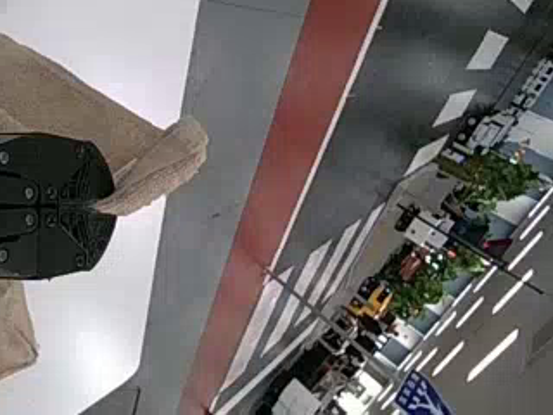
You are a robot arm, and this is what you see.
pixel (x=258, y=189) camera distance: 9.1 ft
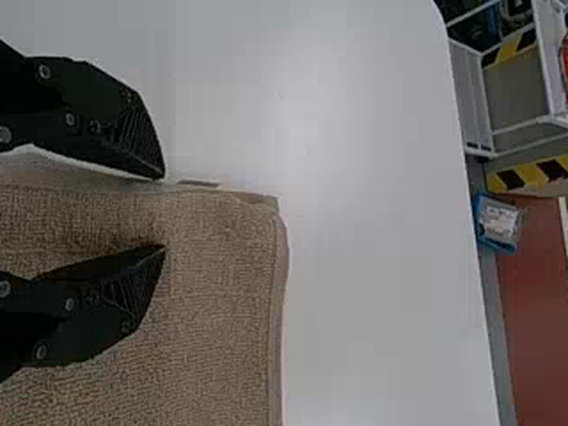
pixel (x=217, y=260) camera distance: 0.7 ft
